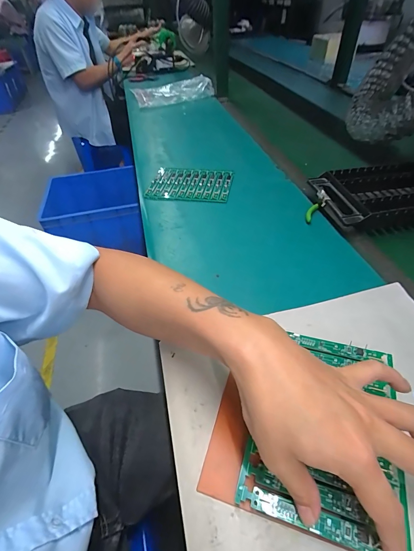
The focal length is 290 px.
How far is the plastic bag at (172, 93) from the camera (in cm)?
104.2
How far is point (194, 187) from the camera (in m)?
0.587
